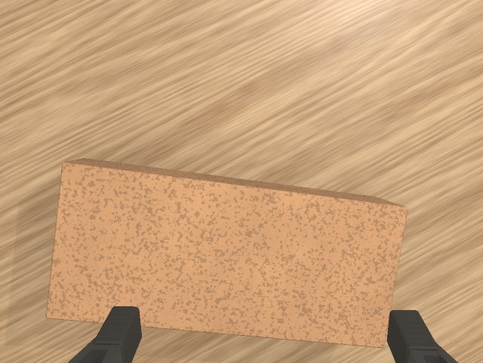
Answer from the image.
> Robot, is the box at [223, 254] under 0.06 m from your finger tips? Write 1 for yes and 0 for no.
0
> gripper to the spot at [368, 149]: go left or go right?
right
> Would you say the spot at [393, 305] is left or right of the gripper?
right
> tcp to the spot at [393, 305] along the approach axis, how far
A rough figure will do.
0.16 m
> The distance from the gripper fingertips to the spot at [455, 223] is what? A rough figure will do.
0.23 m
